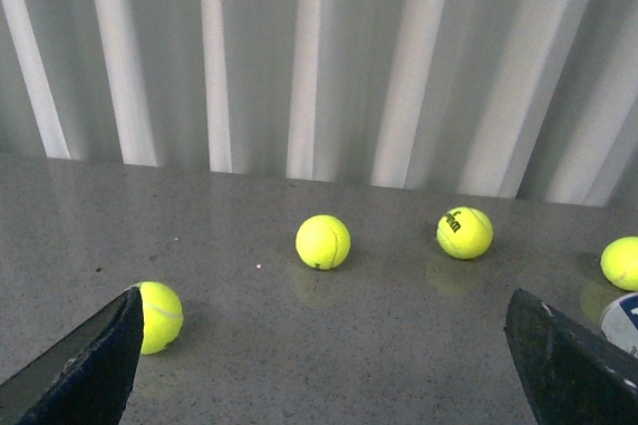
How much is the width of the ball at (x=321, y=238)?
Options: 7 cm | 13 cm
7 cm

